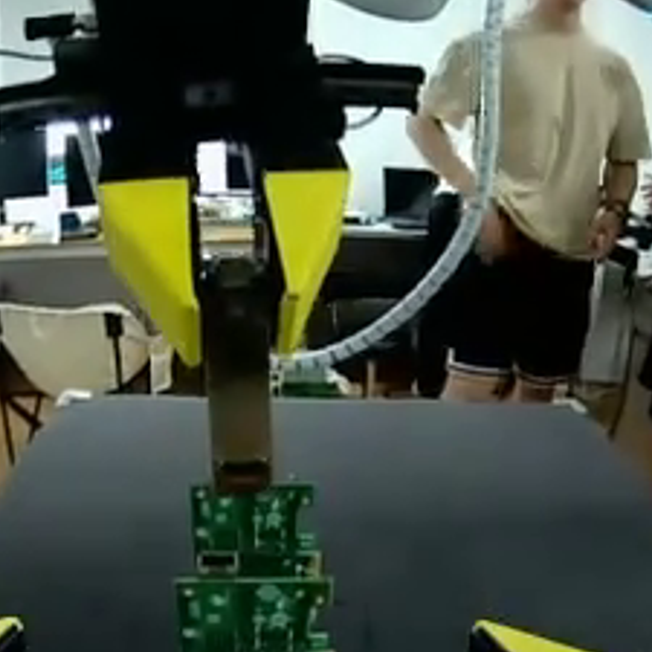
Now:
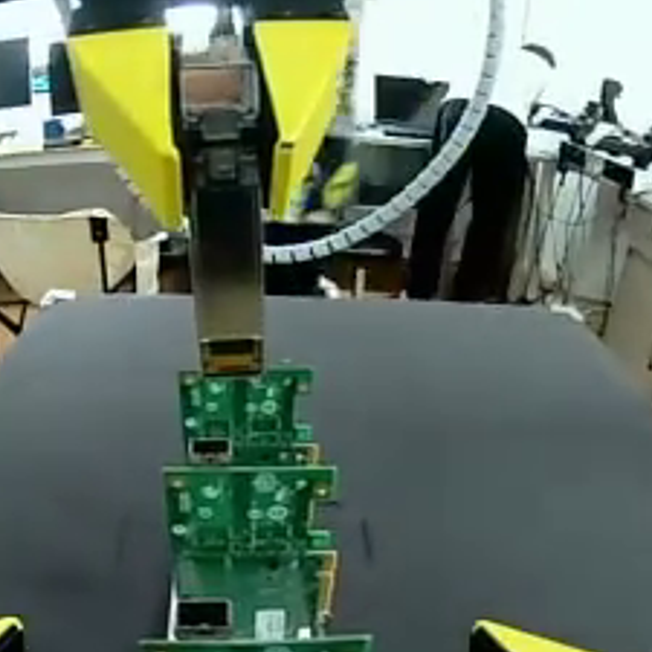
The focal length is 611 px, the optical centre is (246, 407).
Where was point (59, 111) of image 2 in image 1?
[75, 203]
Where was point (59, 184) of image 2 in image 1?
[74, 277]
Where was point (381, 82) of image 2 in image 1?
[389, 174]
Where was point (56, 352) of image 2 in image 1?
[73, 451]
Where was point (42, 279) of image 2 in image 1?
[57, 373]
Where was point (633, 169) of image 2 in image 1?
[637, 250]
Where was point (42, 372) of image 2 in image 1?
[59, 469]
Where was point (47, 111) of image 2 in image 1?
[64, 203]
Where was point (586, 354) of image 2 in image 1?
[589, 443]
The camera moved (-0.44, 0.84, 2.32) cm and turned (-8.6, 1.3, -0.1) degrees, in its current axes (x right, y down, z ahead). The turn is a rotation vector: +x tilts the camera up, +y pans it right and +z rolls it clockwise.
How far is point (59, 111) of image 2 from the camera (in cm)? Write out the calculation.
In image 1: (75, 203)
Lens distortion: too large to triangulate
Depth: about 236.0 cm
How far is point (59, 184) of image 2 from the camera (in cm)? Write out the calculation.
In image 1: (74, 277)
Lens distortion: too large to triangulate
Depth: about 258.0 cm
